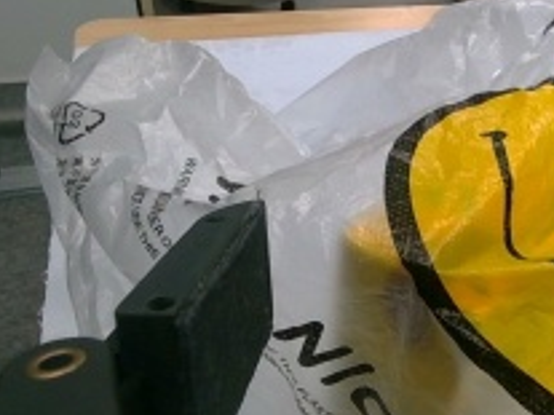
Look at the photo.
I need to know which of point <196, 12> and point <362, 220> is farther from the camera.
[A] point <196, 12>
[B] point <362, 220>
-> [A]
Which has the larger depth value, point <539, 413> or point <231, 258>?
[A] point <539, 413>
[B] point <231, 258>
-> [A]
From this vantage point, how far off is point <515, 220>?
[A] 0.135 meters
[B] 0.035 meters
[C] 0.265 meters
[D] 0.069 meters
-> [A]
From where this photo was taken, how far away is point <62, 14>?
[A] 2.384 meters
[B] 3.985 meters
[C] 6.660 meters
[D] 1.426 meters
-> [D]
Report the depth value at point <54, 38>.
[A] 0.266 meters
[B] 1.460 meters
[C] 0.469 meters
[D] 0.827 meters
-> [B]
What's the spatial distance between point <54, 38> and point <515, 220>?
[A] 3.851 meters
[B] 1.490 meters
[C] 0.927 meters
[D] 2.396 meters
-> [B]
